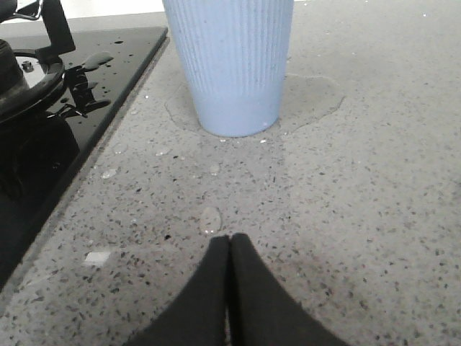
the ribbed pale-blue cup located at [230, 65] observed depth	191 mm
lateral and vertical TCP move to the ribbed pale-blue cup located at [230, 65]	1 mm to the left, 55 mm up
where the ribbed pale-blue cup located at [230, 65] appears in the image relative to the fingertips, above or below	above
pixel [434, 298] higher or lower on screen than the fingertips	lower
